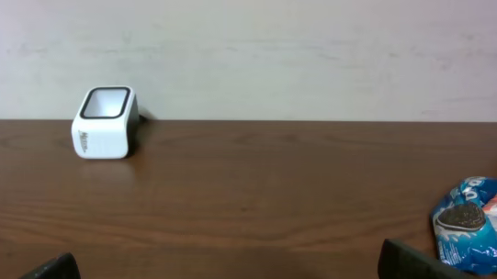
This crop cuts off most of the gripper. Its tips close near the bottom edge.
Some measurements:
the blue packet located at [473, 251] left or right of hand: right
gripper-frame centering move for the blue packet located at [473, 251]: 24 centimeters right / 12 centimeters down
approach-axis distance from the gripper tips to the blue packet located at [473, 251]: 15 centimeters
